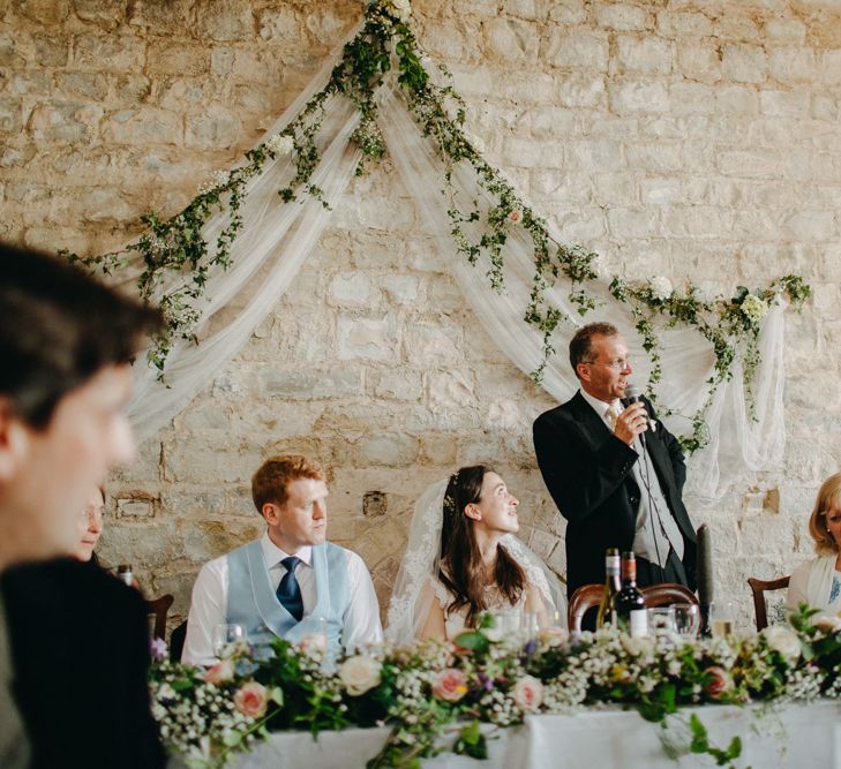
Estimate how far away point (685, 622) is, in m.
2.531
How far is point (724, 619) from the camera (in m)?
2.531
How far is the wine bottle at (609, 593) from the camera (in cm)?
271.6
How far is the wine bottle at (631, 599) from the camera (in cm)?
280.3
